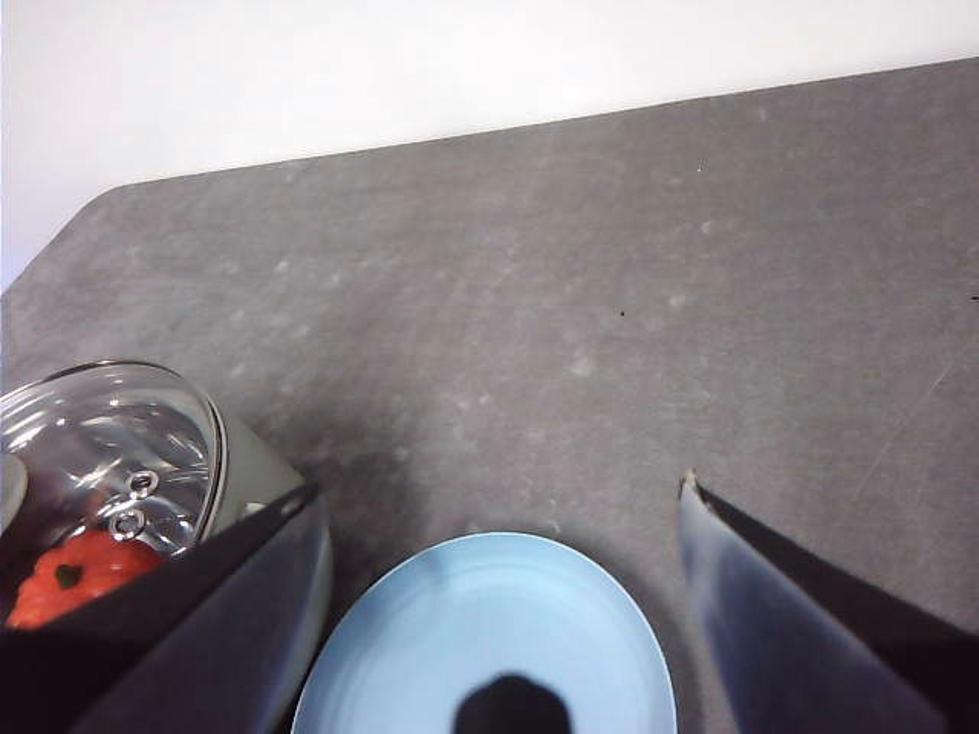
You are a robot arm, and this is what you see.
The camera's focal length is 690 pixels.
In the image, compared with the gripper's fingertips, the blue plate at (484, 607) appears lower.
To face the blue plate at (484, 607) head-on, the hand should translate 1cm to the left and 20cm down.
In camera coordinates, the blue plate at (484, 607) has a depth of 40cm.
